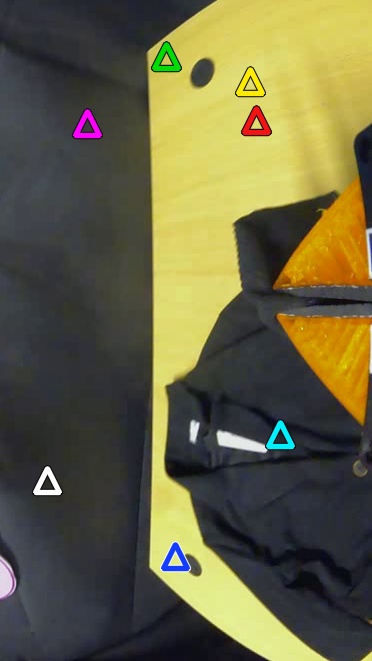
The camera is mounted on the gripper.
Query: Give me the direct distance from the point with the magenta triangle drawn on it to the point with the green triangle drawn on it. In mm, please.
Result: Approximately 208 mm
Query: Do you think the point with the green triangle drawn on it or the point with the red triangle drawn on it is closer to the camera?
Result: The point with the red triangle drawn on it
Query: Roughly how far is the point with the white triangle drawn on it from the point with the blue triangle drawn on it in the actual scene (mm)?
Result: Approximately 326 mm
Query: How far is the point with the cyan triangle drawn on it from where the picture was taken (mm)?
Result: Approximately 344 mm
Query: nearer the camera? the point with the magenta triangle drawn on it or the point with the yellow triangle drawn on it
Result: The point with the yellow triangle drawn on it
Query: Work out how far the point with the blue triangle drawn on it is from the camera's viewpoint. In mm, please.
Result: Approximately 559 mm
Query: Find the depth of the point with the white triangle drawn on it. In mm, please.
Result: Approximately 487 mm
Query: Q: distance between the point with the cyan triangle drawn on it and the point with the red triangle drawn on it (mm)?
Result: Approximately 368 mm
